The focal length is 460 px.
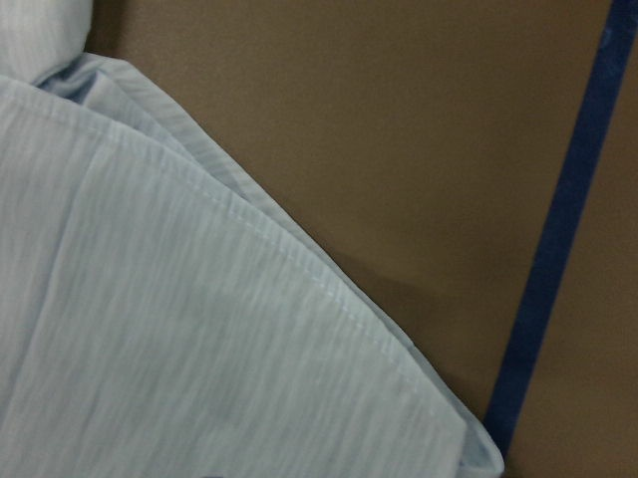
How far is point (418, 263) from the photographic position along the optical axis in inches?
6.15

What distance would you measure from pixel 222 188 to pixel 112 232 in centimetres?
4.4

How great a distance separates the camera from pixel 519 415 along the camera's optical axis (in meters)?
0.150

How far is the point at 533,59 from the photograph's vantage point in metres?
0.153

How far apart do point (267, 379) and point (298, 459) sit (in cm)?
2.8

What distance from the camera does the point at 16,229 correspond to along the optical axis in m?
0.171

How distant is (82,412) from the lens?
0.167m

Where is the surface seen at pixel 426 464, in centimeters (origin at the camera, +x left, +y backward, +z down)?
(-3.4, -14.6, 7.2)

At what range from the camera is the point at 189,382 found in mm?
163

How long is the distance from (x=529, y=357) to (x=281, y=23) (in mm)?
143

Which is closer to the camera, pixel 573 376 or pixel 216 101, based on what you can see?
pixel 573 376

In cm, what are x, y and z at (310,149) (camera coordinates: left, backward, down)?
(0.3, -16.3, -3.1)

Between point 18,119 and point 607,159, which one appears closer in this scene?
point 607,159

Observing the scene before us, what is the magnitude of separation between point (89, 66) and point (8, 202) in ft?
0.194

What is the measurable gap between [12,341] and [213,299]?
7.9 cm

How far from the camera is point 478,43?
156 mm

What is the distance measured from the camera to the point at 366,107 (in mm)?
161

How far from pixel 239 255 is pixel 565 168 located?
11.3 centimetres

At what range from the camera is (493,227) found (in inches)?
6.01

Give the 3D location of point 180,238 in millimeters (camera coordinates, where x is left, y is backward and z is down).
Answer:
(50, -165, 0)
